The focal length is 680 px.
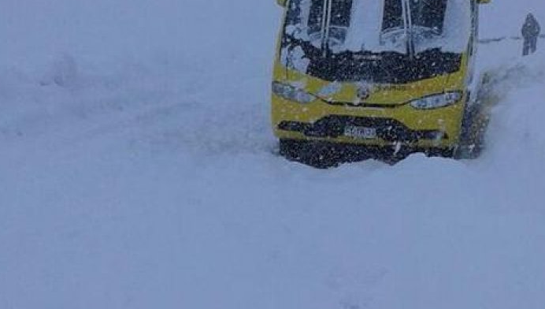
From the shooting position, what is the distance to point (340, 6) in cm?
758

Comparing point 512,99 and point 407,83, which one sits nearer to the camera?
point 407,83

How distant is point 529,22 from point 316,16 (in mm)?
12413

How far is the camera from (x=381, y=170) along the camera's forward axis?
6290mm

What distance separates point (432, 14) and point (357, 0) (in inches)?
33.8

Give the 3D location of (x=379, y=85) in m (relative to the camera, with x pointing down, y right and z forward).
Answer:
(-0.71, 1.10, 7.01)

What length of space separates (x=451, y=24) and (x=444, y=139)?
4.20 ft

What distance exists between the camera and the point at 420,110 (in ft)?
22.9

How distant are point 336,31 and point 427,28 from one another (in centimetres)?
98

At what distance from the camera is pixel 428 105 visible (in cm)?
698

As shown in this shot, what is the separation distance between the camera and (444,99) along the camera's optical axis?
6994 millimetres

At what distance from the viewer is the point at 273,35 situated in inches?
797

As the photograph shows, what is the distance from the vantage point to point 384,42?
7257 mm

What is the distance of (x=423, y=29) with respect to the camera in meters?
7.31

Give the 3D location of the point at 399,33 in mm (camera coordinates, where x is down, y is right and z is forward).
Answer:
(-1304, 1371, 7302)

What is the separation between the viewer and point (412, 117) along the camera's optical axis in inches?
276

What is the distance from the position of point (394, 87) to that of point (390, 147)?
2.56 ft

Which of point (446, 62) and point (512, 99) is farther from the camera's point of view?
point (512, 99)

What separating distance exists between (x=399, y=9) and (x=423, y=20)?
292 mm

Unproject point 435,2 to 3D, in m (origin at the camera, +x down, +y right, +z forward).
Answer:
(-1.67, 1.80, 7.44)
